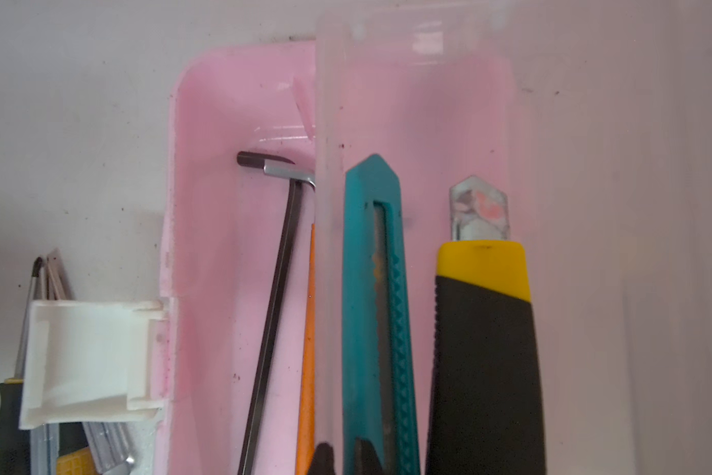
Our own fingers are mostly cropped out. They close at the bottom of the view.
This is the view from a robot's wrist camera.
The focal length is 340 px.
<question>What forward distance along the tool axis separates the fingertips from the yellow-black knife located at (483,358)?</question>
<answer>2.1 cm</answer>
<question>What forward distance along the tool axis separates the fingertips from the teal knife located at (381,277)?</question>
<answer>3.2 cm</answer>
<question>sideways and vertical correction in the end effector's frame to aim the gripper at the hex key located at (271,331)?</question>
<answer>3.9 cm to the left and 4.1 cm down</answer>
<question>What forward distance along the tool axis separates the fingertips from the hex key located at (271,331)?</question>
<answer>10.9 cm</answer>
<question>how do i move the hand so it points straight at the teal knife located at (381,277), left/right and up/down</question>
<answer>1.4 cm to the right and 3.6 cm up</answer>
